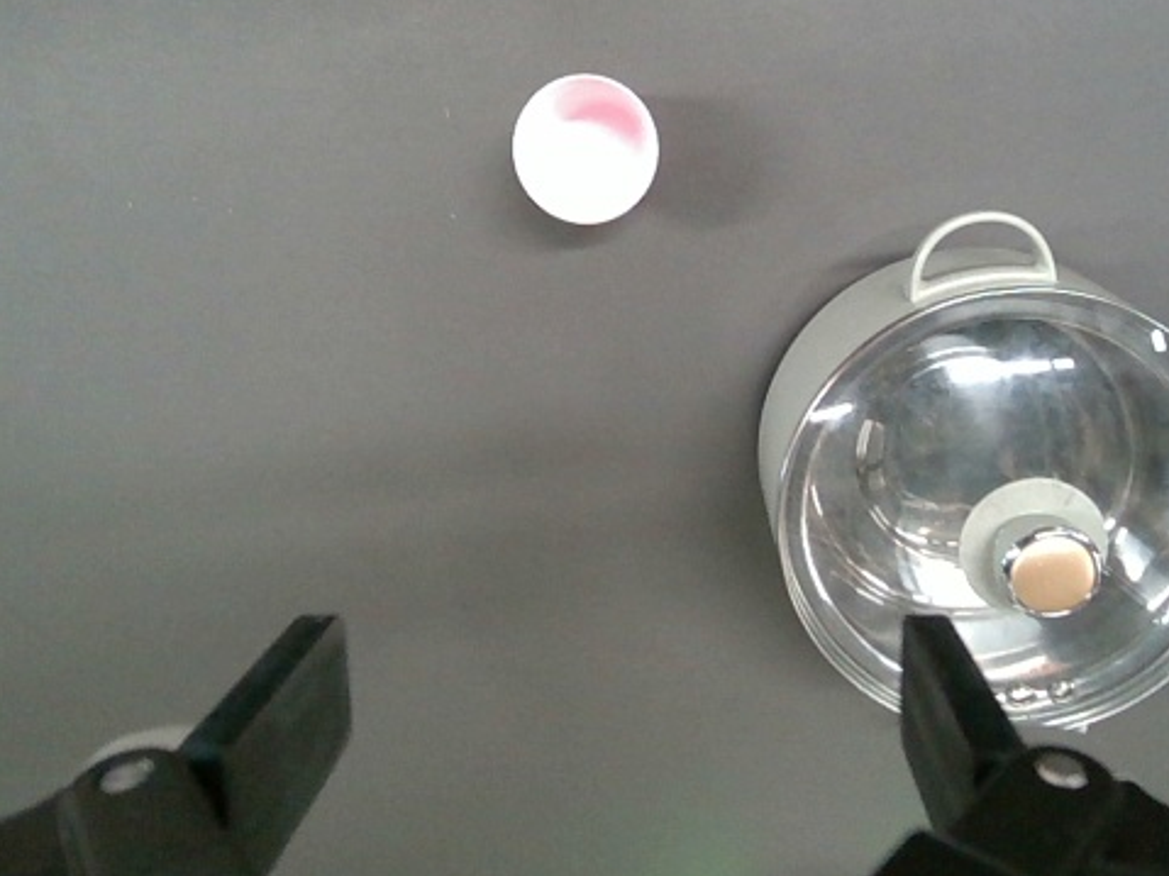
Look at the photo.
Prompt: Quick one: the pink cup wider than 100 millimetres?
Response: No

Prompt: If the robot picked up the pot at pixel (1001, 511), would it need to carry it left or right to reach the pink cup?
Response: Left

Prompt: Which way in the image, up or down, should the robot move the pot at pixel (1001, 511) to put it at the pink cup?
Response: Up

